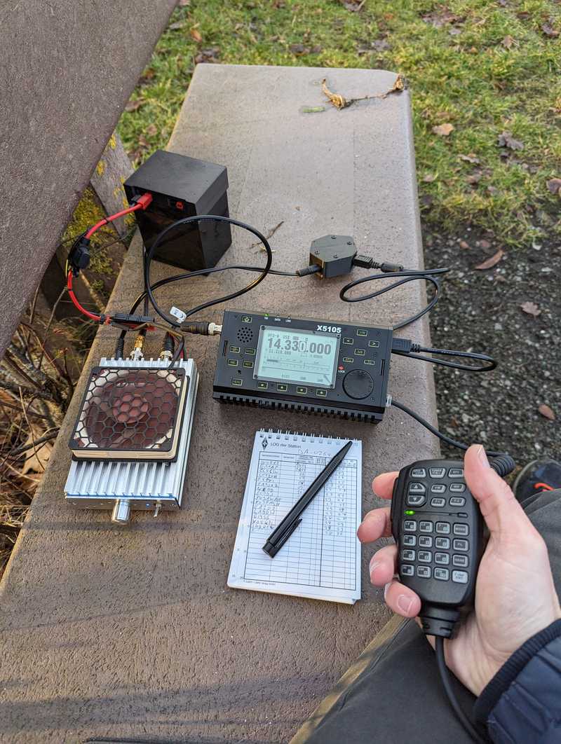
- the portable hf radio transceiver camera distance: 575 millimetres
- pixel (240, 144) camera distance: 839 millimetres
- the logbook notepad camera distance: 546 millimetres
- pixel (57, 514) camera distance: 561 millimetres
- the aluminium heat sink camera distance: 540 millimetres
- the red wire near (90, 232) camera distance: 641 millimetres
